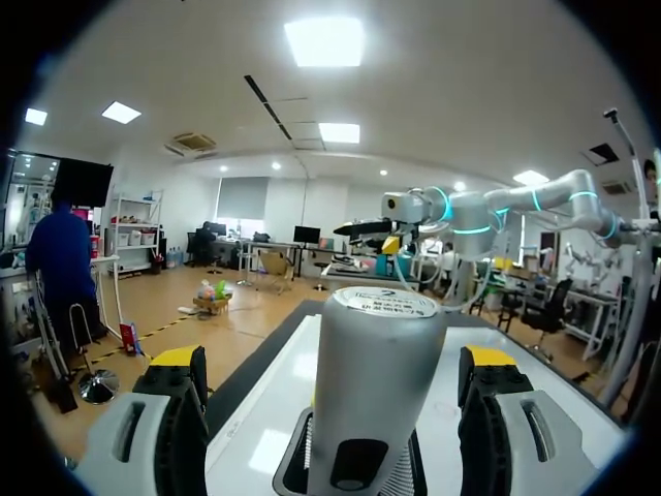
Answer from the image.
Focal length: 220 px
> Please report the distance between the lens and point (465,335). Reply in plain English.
Measured from the camera, point (465,335) is 19.9 in away.
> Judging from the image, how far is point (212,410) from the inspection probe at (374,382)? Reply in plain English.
Taking depth into account, point (212,410) and the inspection probe at (374,382) are 10.2 in apart.
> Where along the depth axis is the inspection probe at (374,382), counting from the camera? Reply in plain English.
The camera is separated from the inspection probe at (374,382) by 2.4 in.
